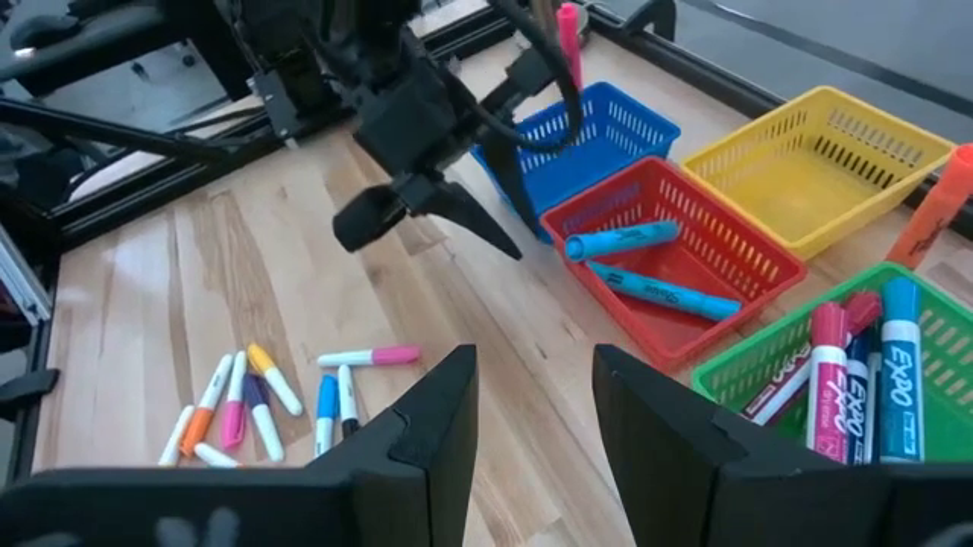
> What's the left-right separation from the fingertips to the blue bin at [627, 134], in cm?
Just about 12.0 centimeters to the right.
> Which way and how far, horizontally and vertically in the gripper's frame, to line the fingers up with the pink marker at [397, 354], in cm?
To line the gripper up with the pink marker at [397, 354] in its own frame, it should move 8.3 centimeters to the left and 14.0 centimeters down.
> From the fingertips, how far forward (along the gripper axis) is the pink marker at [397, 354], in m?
That'd be 0.248 meters.
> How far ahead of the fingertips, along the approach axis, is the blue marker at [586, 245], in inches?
10.0 inches ahead.
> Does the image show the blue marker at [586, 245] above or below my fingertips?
In the image, the blue marker at [586, 245] is above the fingertips.
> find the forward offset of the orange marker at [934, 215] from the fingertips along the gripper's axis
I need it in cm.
The orange marker at [934, 215] is 18.8 centimeters ahead.
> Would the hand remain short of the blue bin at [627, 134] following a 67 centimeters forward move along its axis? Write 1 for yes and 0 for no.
0
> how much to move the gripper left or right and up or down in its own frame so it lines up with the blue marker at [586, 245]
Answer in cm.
Shift 6.1 centimeters to the right and 5.1 centimeters down.
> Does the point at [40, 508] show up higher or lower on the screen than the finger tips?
In the picture, the point at [40, 508] appears lower than the finger tips.
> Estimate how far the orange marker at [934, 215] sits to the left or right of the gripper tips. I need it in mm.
It's 253 millimeters to the right.
